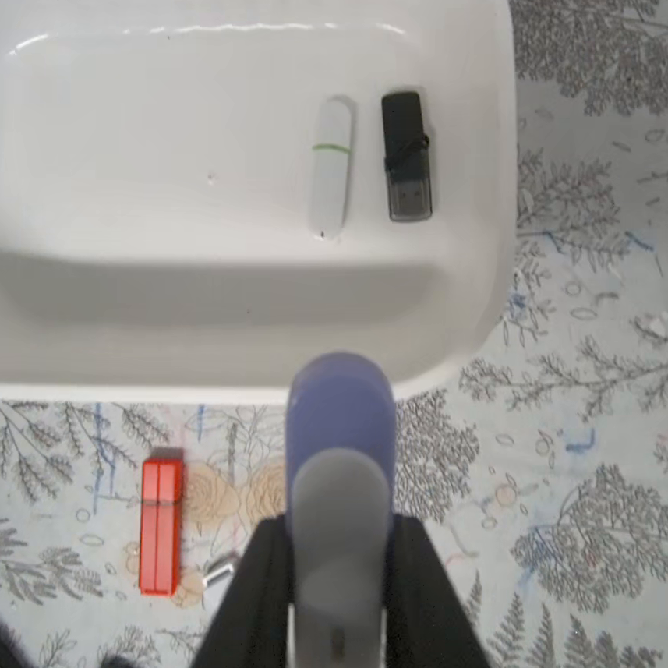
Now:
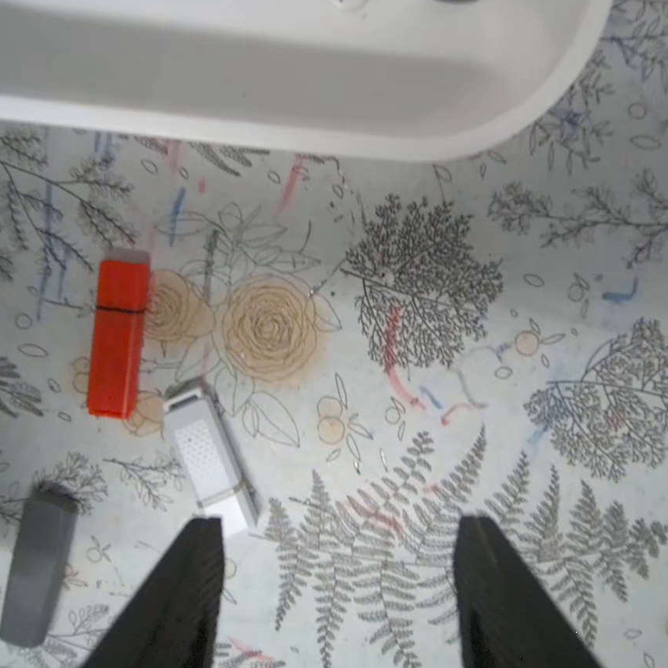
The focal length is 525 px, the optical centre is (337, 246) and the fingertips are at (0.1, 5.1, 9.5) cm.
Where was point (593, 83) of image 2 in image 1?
[533, 270]
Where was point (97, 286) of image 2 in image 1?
[140, 481]
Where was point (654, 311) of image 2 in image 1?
[612, 457]
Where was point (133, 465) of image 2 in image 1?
[181, 634]
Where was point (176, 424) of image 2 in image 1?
[214, 597]
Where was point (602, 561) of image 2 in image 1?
out of view
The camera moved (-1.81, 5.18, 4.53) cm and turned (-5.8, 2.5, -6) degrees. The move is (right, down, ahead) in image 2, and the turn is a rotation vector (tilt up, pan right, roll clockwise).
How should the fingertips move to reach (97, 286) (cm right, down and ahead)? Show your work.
In image 1: (140, 481)
Lens distortion: small, but non-square pixels can throw off triangulation
Depth ≈ 19.6 cm
Right of the camera = (x - centre x) × depth / focal length = (97 - 337) × 19.6 / 525 = -9.0 cm
Down from the camera = (y - centre y) × depth / focal length = (286 - 246) × 19.6 / 525 = 1.5 cm
From the fingertips = (right, down, depth) - fingertips = (-9.0, 1.5, 19.6) - (0.1, 5.1, 9.5) = (-9.1, -3.6, 10.1) cm
Between the fingers? no
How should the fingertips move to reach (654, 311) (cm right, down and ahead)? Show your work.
In image 1: (612, 457)
Lens distortion: small, but non-square pixels can throw off triangulation
Depth ≈ 20.0 cm
Right of the camera ≈ 12.1 cm
Down from the camera ≈ 2.3 cm
From the fingertips = (right, down, depth) - fingertips = (12.1, 2.3, 20.0) - (0.1, 5.1, 9.5) = (12.0, -2.8, 10.5) cm
Between the fingers? no
